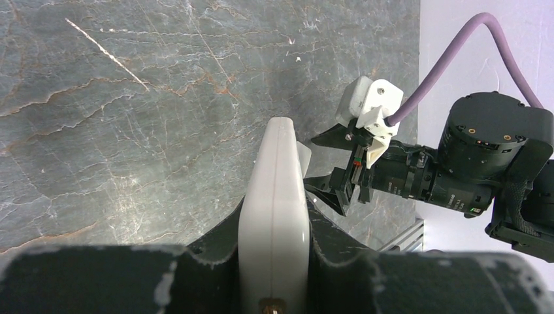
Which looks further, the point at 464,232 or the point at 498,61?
the point at 464,232

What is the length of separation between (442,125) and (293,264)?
2.684 feet

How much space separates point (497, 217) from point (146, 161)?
0.317 metres

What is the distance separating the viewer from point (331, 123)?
44.6 centimetres

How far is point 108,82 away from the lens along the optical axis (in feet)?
0.710

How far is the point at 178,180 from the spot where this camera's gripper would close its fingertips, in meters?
0.148

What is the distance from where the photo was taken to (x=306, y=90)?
395mm

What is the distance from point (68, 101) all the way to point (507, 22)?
2.855 ft

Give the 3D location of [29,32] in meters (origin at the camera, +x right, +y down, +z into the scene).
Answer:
(-0.164, -0.081, 0.182)

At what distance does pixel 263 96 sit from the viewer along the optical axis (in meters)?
0.337

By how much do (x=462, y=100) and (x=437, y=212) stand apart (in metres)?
0.672

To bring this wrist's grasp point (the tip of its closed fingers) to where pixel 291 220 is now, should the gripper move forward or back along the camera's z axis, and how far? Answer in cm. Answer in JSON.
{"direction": "back", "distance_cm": 7.5}

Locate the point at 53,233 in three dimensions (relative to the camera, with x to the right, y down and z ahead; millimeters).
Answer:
(-161, 54, 196)

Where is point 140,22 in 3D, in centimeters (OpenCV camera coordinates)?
(-11.7, -11.1, 23.1)

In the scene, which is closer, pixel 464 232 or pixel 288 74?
pixel 288 74

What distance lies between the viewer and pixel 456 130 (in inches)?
8.49

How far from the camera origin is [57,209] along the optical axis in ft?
0.647

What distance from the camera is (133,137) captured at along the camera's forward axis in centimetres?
23.2

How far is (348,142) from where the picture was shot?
1.207ft

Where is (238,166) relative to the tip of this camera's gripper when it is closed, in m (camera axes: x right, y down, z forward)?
(-0.045, -0.009, 0.166)

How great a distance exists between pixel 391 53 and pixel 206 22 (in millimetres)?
461

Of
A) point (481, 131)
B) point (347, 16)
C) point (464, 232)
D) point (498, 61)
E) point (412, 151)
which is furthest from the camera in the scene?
point (464, 232)

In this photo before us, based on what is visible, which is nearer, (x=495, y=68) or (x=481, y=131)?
(x=481, y=131)

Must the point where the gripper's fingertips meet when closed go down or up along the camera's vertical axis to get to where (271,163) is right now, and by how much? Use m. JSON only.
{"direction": "up", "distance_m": 0.017}

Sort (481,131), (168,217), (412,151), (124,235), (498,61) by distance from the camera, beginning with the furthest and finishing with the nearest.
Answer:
(498,61) → (412,151) → (168,217) → (124,235) → (481,131)

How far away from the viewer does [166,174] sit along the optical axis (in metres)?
0.254

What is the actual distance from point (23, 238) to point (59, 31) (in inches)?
5.59
